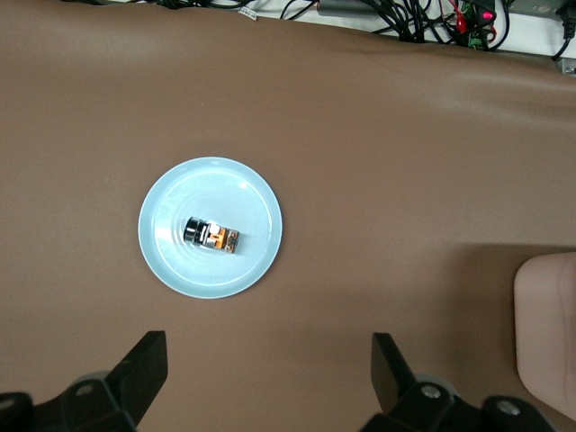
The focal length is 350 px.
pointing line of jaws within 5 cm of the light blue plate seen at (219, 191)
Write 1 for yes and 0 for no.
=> 0
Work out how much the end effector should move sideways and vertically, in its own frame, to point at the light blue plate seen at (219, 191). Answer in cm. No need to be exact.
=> Move the gripper 9 cm left and 7 cm up.
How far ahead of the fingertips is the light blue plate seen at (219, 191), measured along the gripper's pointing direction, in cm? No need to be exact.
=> Around 32 cm to go.
